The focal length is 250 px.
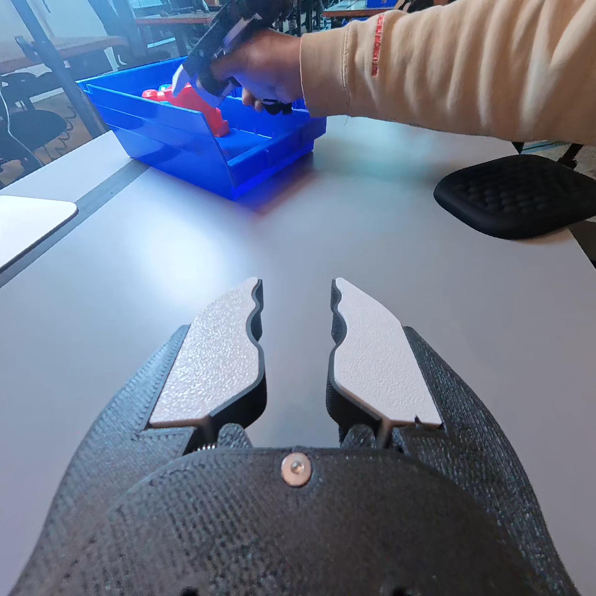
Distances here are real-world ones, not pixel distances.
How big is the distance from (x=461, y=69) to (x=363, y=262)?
0.205 m

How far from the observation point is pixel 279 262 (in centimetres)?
25.9

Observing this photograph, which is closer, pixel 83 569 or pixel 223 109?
pixel 83 569

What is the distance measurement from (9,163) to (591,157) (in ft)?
13.080

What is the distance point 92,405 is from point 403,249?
0.297 metres

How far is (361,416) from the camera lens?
0.067m

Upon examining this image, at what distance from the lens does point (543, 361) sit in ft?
0.595

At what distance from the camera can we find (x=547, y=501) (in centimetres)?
13.4

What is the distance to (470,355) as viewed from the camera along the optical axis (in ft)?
0.614

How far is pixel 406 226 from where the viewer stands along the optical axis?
0.285 meters

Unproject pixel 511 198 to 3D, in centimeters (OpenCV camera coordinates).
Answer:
(23.4, -11.0, 27.5)

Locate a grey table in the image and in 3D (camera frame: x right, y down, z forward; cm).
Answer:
(354, 258), at (5.9, -4.1, 25.7)

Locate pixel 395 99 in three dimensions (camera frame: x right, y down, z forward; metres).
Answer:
(0.109, -0.222, 0.280)

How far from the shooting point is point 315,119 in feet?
1.187

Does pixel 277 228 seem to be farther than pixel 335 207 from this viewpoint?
No

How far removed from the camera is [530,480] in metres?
0.139

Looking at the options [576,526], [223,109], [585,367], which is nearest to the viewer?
[576,526]

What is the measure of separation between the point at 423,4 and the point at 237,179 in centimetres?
168.5
